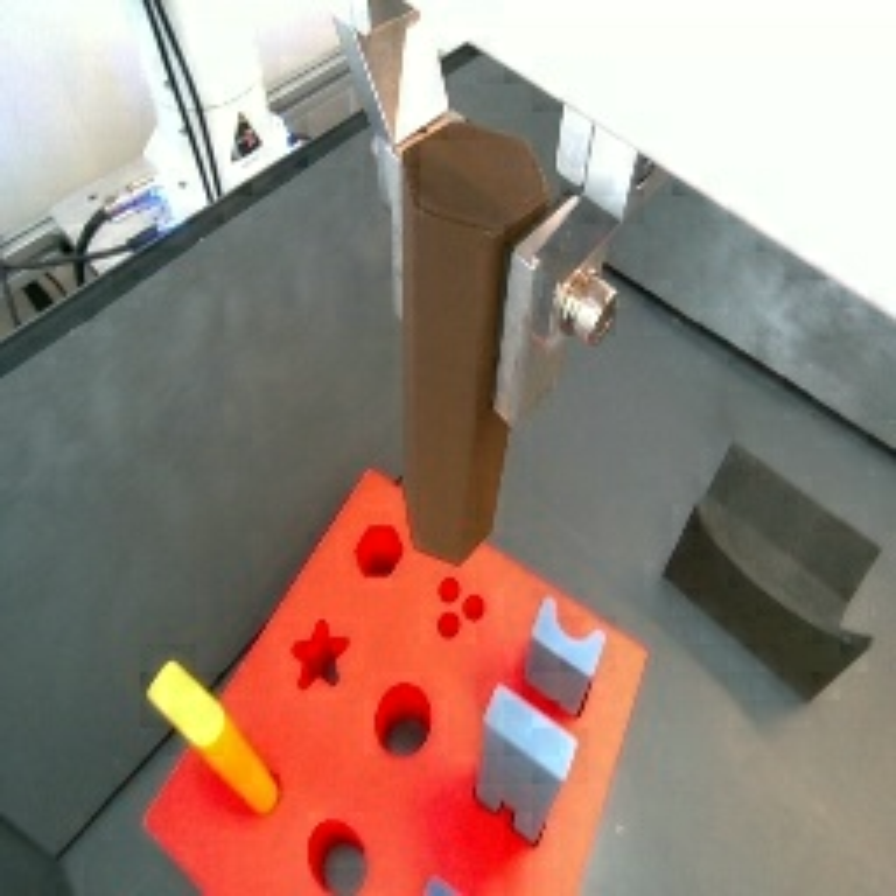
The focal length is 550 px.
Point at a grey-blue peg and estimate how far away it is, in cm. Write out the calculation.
Position in the image: (565, 652)
Opposite edges: (530, 646), (596, 668)
Apparent size = sqrt((596 - 530)^2 + (668 - 646)^2) = 70 px
True size ≈ 3.9 cm
Depth = focal length * true size / apparent size = 550 * 3.9 / 70 = 30.6 cm
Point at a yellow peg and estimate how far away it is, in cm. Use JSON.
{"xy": [208, 736], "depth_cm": 24.6}
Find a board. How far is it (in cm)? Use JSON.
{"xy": [404, 684], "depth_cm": 36.0}
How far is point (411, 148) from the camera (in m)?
0.123
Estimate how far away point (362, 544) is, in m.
0.416
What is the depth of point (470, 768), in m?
0.333
